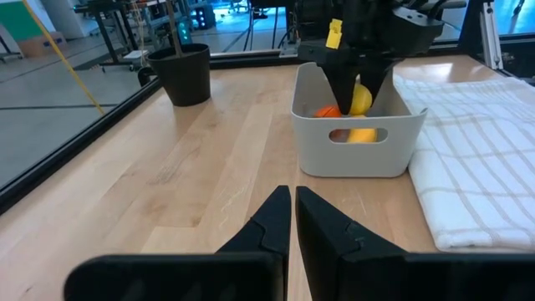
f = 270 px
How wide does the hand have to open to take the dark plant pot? 9cm.
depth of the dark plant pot 49cm.
